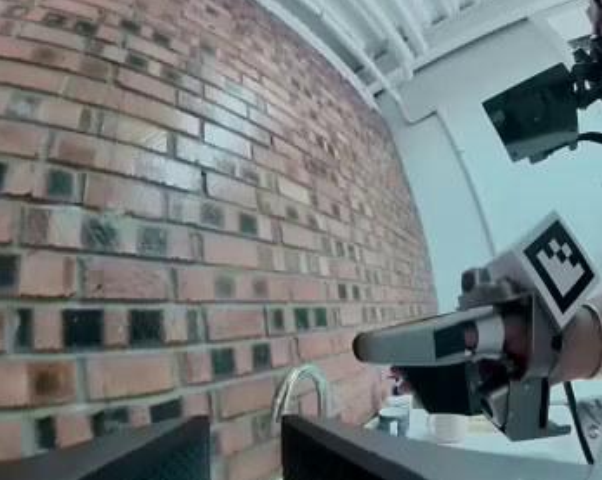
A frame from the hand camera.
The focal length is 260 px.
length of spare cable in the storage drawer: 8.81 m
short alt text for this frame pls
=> Wrist view of a brick wall and gripper
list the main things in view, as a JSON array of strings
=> ["brick wall", "curved metal faucet", "gripper device", "black-and-white square marker", "white mug", "dark flat panel on a mount", "ceiling pipes"]
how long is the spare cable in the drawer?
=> 8.81 m
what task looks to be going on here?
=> It looks like someone is using hand-held grippers near a sink, but the exact task isn't clear.
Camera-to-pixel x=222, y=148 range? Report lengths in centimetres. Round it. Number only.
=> 50
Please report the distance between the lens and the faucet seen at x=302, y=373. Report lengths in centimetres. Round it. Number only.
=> 35
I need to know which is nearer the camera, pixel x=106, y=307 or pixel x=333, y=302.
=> pixel x=106, y=307
